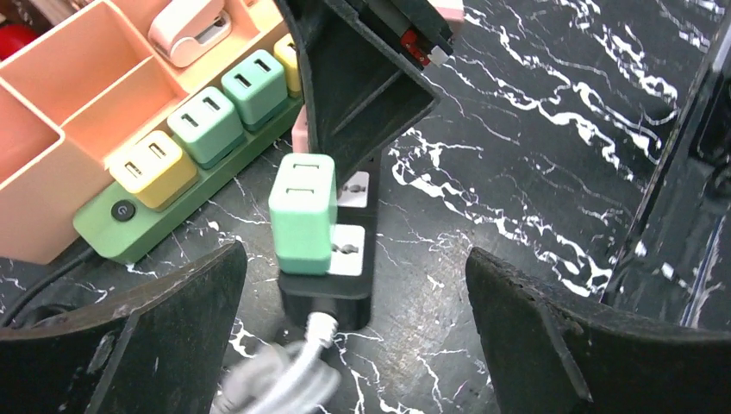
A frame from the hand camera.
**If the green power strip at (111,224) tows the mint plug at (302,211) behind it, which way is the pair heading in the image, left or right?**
Left.

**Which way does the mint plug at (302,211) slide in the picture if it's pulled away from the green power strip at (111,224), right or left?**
Right.

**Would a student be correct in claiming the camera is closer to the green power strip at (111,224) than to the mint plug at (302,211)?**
No.

